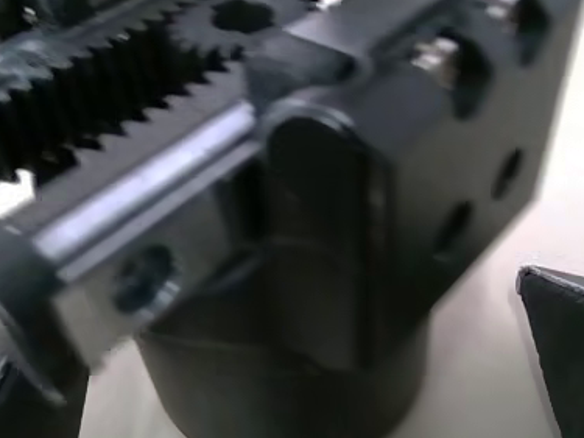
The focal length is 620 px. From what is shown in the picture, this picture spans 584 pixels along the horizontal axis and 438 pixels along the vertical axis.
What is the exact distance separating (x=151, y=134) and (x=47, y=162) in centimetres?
1.7

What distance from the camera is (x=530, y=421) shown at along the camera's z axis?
0.304ft

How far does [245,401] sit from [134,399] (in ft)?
0.10

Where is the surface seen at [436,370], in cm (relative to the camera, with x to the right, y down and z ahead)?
(2.4, 2.5, 10.3)

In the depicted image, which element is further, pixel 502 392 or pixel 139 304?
pixel 502 392

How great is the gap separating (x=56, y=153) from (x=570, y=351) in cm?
7.2

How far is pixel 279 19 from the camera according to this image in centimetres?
6.4

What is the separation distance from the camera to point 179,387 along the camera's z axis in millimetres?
91

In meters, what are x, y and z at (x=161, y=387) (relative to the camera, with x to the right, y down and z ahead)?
(-0.021, 0.027, 0.097)

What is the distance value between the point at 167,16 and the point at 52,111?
0.053 ft

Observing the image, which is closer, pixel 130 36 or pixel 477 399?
pixel 130 36

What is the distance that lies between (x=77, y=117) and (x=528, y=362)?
7.9 cm

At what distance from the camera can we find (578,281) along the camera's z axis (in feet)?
0.29

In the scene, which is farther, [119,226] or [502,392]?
[502,392]

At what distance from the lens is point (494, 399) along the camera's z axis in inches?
3.81

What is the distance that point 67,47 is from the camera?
0.217 ft

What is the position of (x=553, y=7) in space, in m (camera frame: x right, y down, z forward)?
(0.026, -0.021, 0.064)

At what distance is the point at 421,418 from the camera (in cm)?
9.6

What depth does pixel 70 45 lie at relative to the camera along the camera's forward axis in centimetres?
6.6

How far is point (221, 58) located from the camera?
6.2 cm
